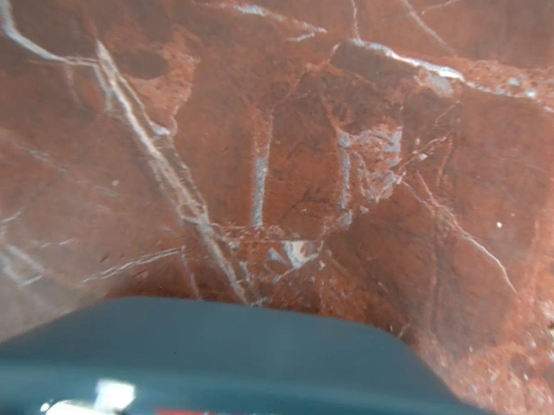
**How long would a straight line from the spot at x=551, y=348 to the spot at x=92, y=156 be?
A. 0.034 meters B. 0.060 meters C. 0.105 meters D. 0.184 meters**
D

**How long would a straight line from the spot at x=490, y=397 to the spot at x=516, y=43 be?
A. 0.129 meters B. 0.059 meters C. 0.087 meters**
A

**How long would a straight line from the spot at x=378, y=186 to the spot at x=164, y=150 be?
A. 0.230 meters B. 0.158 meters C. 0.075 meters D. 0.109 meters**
C

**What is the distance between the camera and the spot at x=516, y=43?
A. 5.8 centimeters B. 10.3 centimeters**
B

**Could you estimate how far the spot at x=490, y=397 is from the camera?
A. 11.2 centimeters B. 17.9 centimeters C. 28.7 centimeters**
A

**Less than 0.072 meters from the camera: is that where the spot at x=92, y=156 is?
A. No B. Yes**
A

